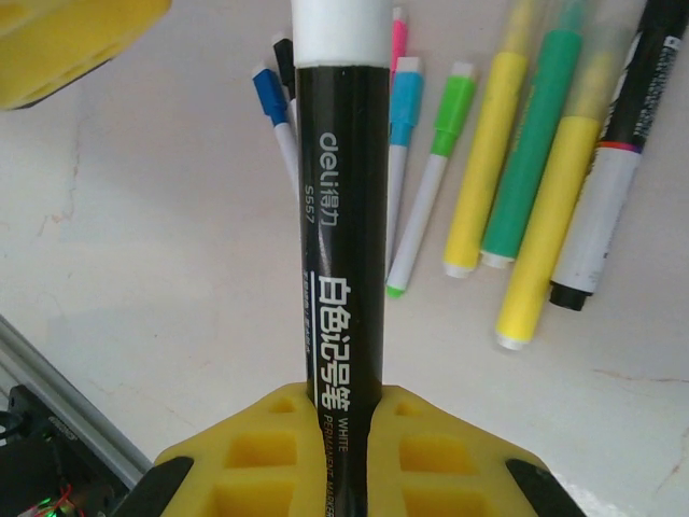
As far as I can tell, the black marker located at column 342, row 237 is 6.6 cm from the camera.
Measured from the camera, the farther of pixel column 107, row 184 and pixel column 580, row 40 is pixel column 107, row 184.
In terms of distance to the camera, between pixel column 164, row 396 and pixel column 350, row 122 the larger belongs to pixel column 164, row 396.
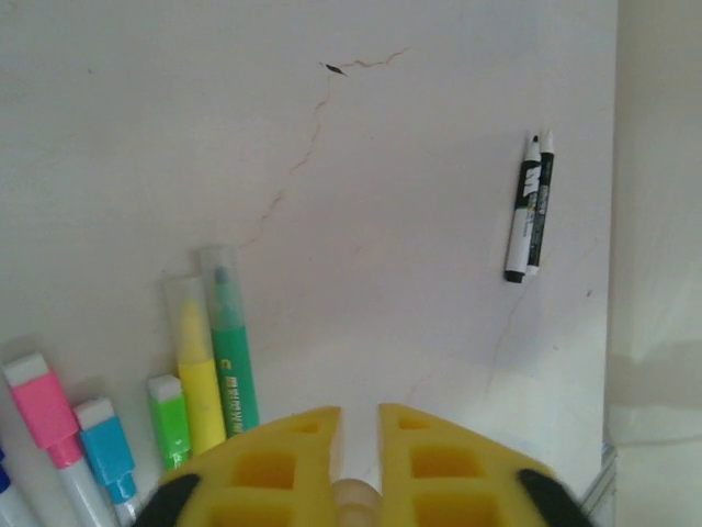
As far as I can tell, pixel column 94, row 381 is 16.3 cm from the camera.
Measured from the camera, the farther of the thin crack located at column 316, row 118 and pixel column 465, row 89 is pixel column 465, row 89.
In terms of distance to the camera, between pixel column 231, row 392 and pixel column 292, row 404 the larger belongs to pixel column 292, row 404.
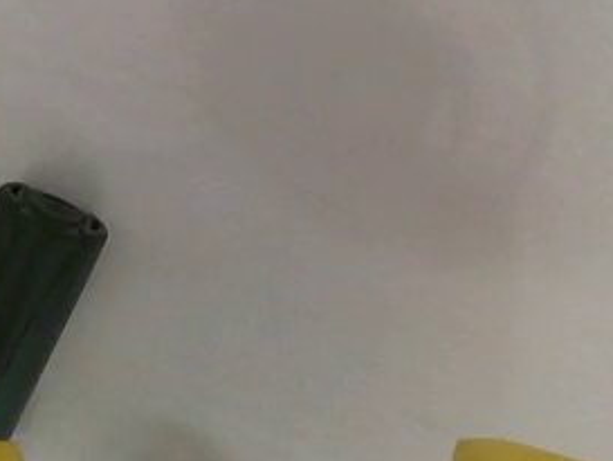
As far as I can tell, pixel column 524, row 396 is 12.3 cm from the camera.
